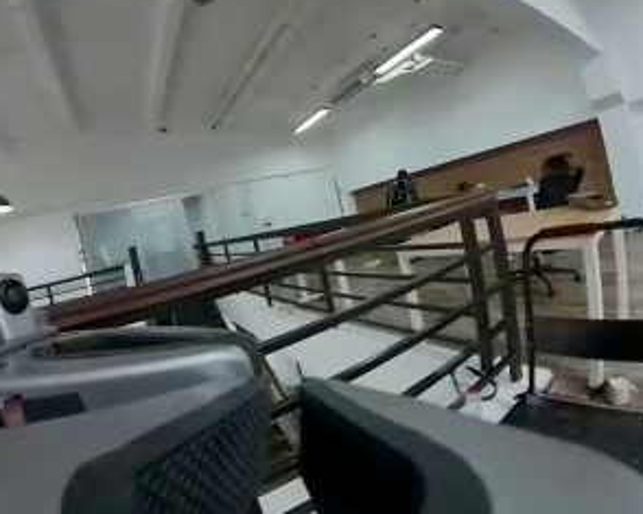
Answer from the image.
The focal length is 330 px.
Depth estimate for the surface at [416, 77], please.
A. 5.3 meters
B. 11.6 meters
A. 5.3 meters
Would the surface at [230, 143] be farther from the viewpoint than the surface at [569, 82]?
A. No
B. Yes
B. Yes
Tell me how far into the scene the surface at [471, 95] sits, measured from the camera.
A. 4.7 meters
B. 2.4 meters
A. 4.7 meters
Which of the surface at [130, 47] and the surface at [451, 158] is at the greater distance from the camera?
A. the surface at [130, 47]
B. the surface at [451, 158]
B. the surface at [451, 158]
